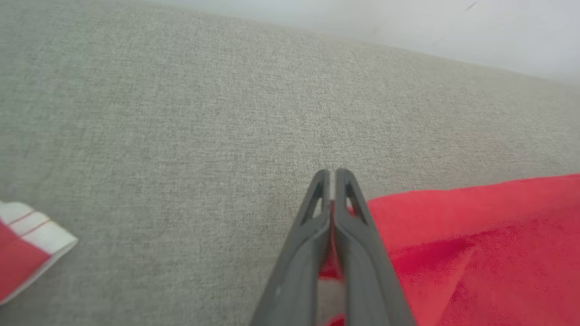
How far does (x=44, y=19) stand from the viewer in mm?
181

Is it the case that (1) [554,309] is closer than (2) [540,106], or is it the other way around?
(1) [554,309]

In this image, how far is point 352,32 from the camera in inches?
15.94

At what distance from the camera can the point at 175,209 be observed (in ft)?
0.42

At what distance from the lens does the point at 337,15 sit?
383 millimetres

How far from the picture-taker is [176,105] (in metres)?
0.16

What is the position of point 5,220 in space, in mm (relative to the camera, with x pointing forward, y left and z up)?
(105, 91, -18)

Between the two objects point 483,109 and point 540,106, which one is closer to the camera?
point 483,109

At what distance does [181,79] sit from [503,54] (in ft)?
1.71

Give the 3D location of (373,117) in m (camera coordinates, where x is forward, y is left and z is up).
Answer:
(0.180, -0.050, 0.027)

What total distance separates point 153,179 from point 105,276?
0.128 feet

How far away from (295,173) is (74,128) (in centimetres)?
9.7

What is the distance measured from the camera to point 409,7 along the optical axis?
381 mm

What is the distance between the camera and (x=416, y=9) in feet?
1.26

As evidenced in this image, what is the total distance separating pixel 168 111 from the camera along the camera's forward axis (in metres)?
0.15

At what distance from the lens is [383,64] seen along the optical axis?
0.22 metres

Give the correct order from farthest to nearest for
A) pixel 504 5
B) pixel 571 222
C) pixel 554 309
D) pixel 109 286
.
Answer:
pixel 504 5 > pixel 571 222 > pixel 554 309 > pixel 109 286

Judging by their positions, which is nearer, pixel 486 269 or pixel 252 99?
pixel 486 269

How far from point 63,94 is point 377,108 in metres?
0.16

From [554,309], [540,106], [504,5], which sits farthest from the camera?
[504,5]

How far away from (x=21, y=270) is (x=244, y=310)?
0.07 m

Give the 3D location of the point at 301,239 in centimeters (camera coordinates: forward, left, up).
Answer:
(7.5, -0.3, -1.8)

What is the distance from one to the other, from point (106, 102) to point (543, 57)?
0.64m
